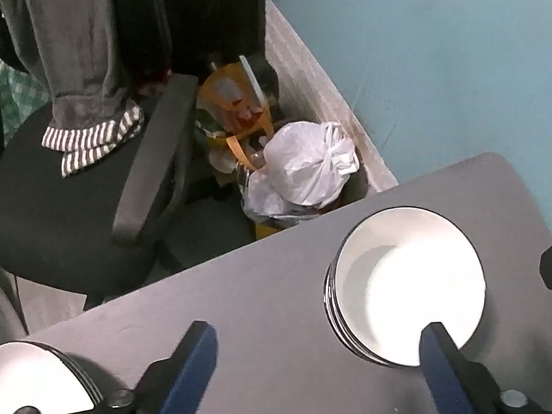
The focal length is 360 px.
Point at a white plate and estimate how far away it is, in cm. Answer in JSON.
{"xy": [26, 364], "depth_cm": 23.4}
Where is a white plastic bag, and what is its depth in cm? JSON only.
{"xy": [310, 158], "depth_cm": 73.2}
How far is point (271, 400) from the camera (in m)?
0.285
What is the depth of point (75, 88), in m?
0.560
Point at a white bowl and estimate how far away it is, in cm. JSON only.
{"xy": [404, 269], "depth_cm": 27.0}
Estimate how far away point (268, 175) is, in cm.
78.6
